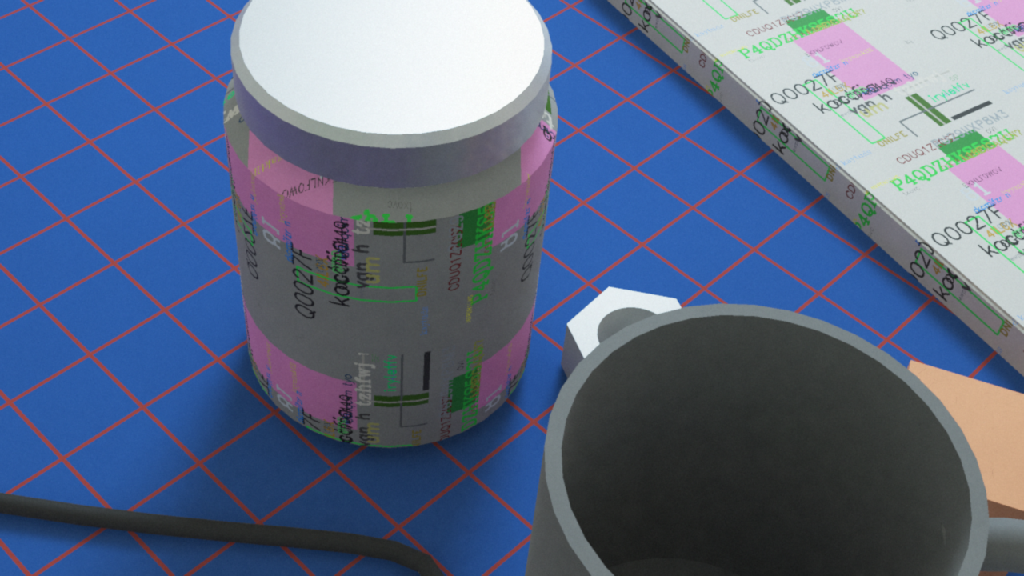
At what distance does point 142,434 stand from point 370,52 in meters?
0.122

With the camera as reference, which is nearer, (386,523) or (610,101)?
(386,523)

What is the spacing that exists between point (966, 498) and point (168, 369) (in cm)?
21.1

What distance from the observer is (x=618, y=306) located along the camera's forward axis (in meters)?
0.366

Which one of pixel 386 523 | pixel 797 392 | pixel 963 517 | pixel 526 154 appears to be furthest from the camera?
pixel 386 523

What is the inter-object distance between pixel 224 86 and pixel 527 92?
0.186 metres

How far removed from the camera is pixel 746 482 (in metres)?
0.302

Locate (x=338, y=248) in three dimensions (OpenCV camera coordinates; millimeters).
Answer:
(-37, -9, 291)

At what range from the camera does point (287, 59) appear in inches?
11.28

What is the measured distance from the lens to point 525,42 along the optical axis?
0.296m

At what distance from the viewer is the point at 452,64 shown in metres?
0.289

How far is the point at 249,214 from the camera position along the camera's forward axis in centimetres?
30.4

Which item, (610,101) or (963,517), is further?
(610,101)

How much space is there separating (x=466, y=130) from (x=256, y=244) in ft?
0.205

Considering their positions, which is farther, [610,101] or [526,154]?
[610,101]

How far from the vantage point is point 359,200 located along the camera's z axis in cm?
28.4

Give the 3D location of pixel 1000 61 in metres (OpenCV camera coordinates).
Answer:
(0.165, -0.077, 0.460)

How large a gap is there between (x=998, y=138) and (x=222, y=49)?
0.836 ft

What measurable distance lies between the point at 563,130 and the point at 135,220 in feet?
0.450

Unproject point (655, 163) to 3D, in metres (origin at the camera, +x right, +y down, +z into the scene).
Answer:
(0.046, -0.040, 0.432)

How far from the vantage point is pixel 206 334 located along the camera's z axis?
371mm

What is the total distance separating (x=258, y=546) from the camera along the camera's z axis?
1.073ft

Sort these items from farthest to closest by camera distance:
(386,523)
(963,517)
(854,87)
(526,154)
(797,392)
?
1. (854,87)
2. (386,523)
3. (526,154)
4. (797,392)
5. (963,517)
